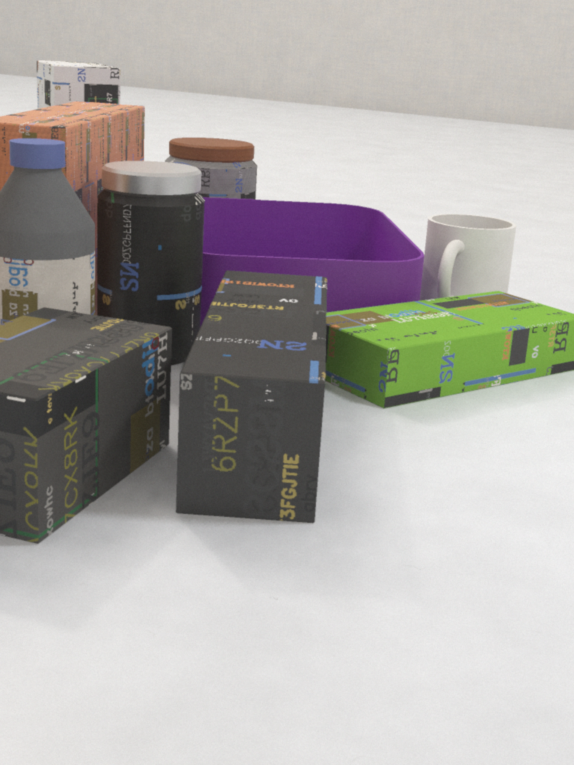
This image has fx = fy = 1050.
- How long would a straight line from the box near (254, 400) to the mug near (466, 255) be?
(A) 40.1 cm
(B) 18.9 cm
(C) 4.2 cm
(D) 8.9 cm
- A
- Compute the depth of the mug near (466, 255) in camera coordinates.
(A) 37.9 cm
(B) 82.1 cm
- B
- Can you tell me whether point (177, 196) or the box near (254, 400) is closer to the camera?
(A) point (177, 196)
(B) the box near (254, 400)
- B
